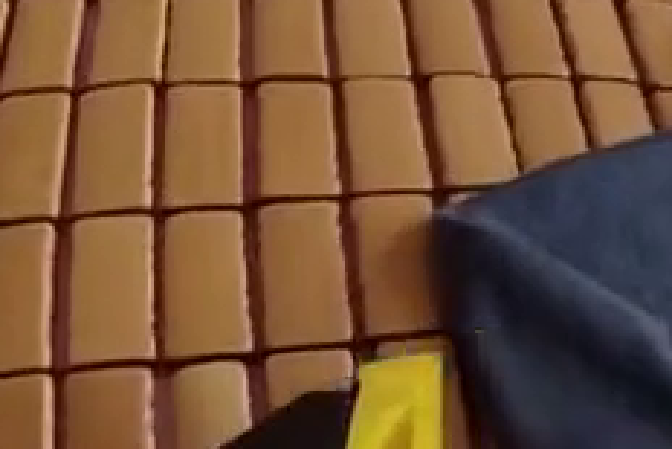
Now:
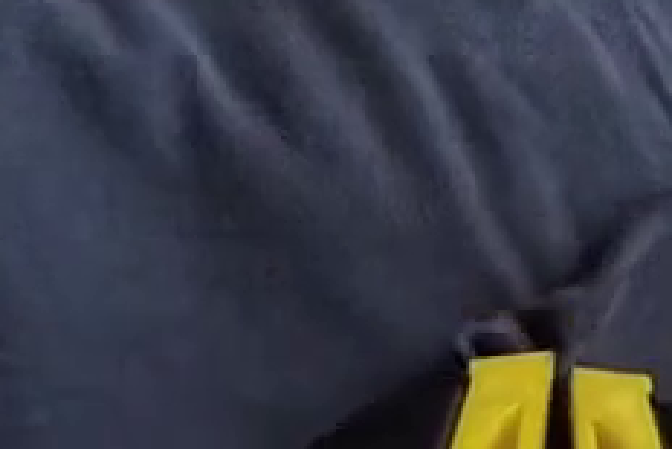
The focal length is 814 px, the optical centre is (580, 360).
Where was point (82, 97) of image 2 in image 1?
out of view
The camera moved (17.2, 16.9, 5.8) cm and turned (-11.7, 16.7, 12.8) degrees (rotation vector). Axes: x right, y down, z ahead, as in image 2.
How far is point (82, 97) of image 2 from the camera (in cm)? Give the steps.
Match in image 1: out of view, so can't triangulate
Depth by eye ≈ 14.5 cm
